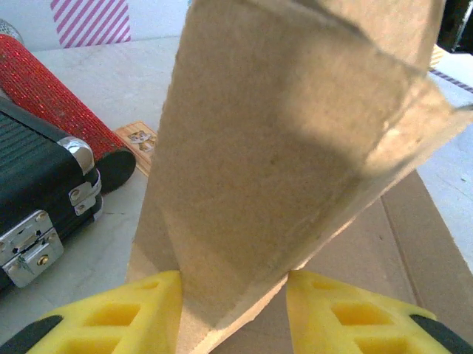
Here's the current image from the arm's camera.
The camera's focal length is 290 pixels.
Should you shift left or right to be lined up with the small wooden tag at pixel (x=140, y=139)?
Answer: Left
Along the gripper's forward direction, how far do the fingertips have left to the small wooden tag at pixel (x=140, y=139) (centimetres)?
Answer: 15.9 centimetres
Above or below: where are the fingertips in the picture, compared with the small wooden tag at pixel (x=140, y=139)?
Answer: Below
